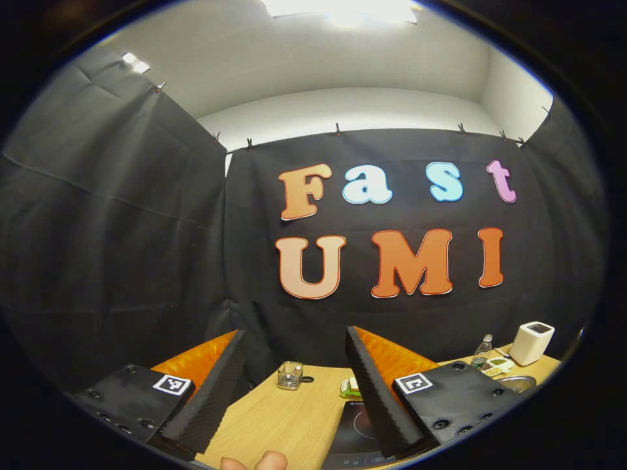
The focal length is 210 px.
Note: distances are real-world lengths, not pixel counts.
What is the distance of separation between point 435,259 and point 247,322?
2.911 feet

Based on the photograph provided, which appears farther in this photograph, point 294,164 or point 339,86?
point 339,86

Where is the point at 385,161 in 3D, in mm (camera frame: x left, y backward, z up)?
(-365, -938, 411)

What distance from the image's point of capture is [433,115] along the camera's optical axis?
64.09 inches

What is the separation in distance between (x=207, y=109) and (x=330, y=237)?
2659 mm

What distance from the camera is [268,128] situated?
1.918 m

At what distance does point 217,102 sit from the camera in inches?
76.85

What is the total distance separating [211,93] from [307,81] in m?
1.177

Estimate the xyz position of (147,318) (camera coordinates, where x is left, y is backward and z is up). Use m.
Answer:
(0.505, -0.445, -0.299)

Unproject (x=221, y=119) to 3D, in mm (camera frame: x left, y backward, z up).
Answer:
(1161, -2152, 1749)

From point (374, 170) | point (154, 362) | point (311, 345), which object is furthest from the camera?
point (374, 170)

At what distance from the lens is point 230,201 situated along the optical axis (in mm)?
1010

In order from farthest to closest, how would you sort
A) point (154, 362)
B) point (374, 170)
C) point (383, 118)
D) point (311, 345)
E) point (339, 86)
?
1. point (339, 86)
2. point (383, 118)
3. point (374, 170)
4. point (311, 345)
5. point (154, 362)

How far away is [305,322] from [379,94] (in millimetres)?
2592

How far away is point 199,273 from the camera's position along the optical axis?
734mm

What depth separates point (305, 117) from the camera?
6.134 feet

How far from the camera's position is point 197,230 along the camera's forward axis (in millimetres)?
781

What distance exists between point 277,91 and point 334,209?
7.331 feet

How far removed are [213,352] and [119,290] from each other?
1.862 ft

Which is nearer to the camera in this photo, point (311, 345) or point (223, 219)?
point (311, 345)

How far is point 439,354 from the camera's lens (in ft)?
2.139

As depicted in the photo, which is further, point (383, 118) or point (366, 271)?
point (383, 118)

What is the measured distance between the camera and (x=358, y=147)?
3.273 feet
